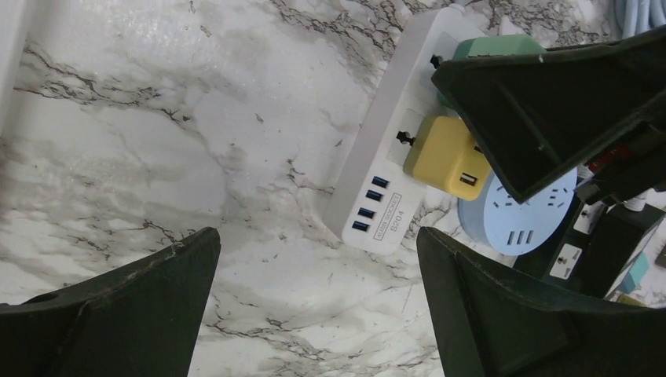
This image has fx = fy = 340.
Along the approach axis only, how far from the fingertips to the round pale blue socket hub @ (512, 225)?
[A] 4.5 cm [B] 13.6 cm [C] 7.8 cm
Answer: [C]
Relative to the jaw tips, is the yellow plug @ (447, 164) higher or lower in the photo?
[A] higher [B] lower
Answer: [A]
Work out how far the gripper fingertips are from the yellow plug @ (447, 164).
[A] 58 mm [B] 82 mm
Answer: [B]
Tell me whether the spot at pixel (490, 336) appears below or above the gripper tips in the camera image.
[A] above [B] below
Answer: [B]
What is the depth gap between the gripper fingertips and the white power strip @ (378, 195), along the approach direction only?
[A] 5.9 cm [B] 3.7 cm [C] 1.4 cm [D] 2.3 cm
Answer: [A]
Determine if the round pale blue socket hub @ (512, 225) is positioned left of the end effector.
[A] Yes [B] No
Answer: [B]
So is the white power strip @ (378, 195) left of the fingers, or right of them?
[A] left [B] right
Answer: [B]
